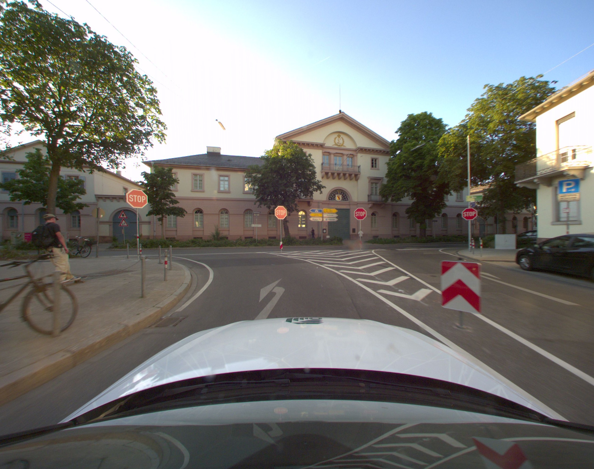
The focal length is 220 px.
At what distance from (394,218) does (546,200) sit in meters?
21.6

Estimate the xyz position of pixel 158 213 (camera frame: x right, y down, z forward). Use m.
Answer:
(-14.55, -1.96, 22.61)

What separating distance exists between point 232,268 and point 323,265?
385cm

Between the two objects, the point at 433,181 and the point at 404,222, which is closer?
the point at 433,181

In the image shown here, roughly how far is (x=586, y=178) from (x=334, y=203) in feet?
75.0

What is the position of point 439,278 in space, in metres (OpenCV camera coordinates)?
(2.27, 0.74, 3.65)

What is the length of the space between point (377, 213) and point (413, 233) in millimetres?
7303

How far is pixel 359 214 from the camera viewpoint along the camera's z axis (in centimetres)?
1663

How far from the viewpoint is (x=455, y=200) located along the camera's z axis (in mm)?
36625

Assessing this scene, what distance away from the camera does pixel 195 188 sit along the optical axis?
27.5m

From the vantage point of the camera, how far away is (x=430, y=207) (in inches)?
1079

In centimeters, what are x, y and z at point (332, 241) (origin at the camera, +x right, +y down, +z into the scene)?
(348, 95, 2505)

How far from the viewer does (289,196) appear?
23.7 m

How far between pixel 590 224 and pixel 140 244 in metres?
30.4

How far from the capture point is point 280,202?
22934 millimetres

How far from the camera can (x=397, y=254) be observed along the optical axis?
13883 mm

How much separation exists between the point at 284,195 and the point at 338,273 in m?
17.2

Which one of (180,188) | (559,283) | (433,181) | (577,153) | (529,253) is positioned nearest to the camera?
(559,283)

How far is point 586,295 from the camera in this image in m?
5.24

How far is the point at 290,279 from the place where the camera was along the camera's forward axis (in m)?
6.91

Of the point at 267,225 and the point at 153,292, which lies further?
the point at 267,225

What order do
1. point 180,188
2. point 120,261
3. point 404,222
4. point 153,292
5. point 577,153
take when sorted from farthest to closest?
point 404,222, point 180,188, point 577,153, point 120,261, point 153,292

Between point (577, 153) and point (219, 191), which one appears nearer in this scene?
point (577, 153)
